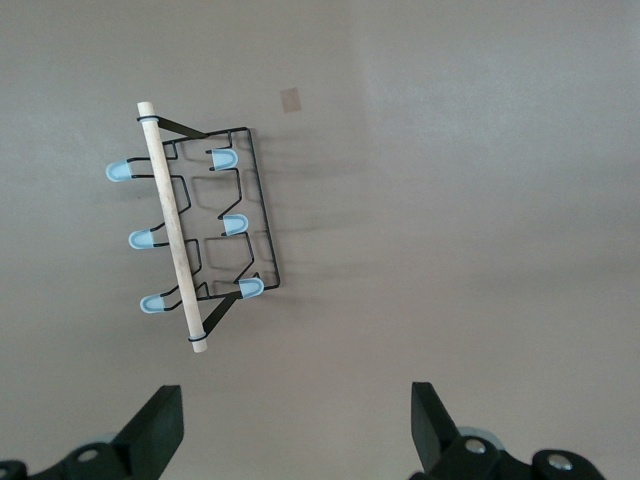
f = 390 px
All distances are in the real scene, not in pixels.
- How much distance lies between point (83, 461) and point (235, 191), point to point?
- approx. 46.7 centimeters
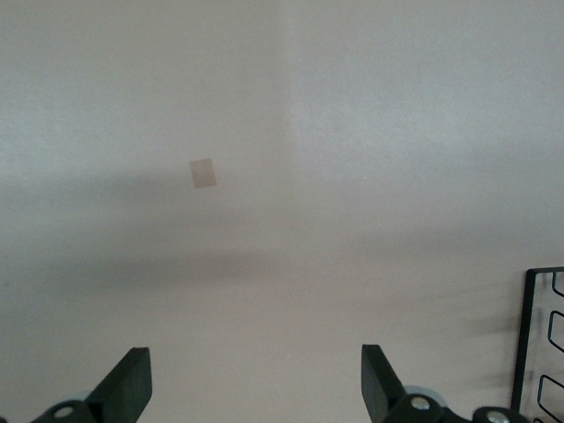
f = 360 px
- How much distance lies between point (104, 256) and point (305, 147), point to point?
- approx. 25.4 centimeters
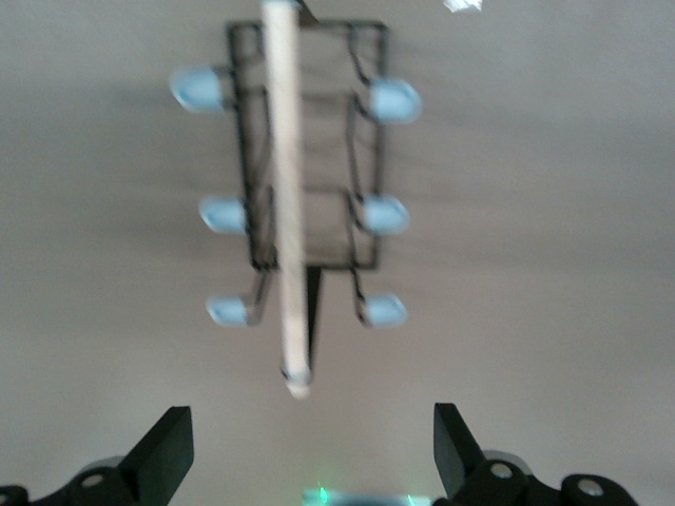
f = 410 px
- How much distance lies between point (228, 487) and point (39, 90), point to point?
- approx. 55.4 centimeters
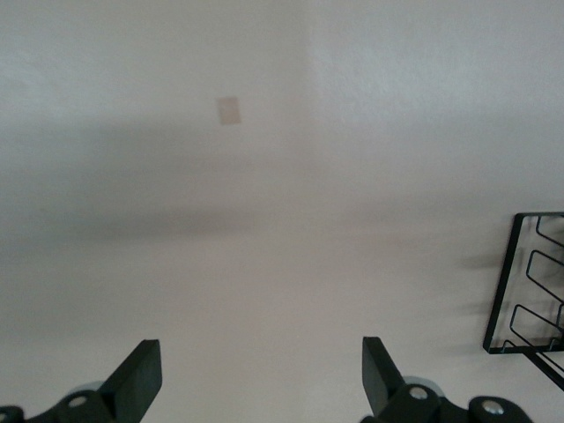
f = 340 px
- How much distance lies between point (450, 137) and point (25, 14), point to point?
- approx. 48.5 centimeters
